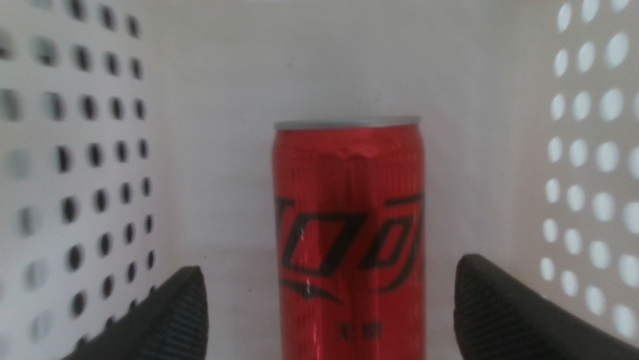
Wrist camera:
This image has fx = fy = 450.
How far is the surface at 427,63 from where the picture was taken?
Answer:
Around 19 centimetres.
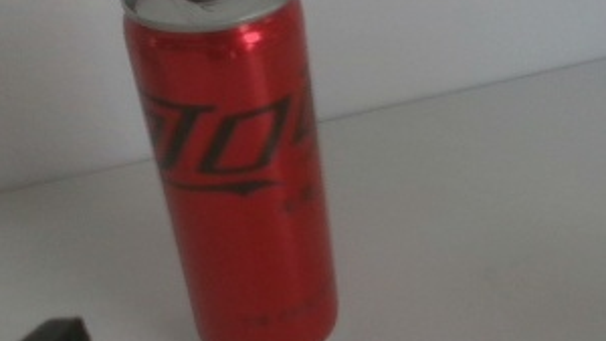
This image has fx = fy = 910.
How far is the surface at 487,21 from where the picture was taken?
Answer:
Around 50 centimetres.
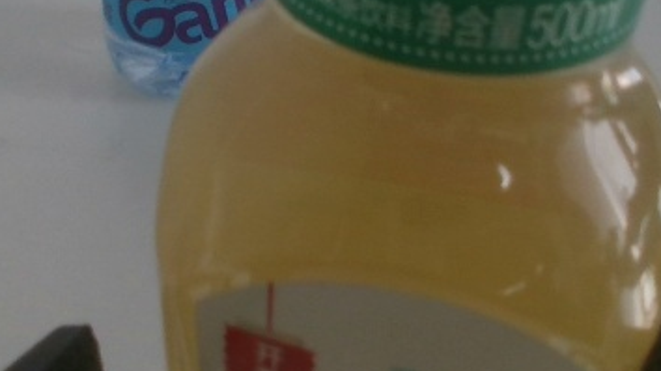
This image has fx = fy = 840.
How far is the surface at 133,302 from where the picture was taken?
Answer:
Around 25 centimetres.
